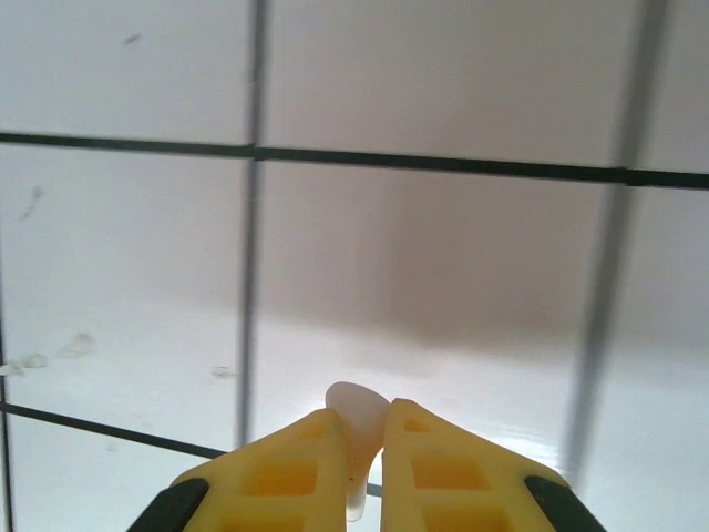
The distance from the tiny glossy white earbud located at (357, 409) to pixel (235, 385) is sixty-eight millimetres.
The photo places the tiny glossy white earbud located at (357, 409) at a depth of eighty-eight millimetres.
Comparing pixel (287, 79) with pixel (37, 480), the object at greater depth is pixel (37, 480).
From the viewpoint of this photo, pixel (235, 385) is one hundred forty-two millimetres away.
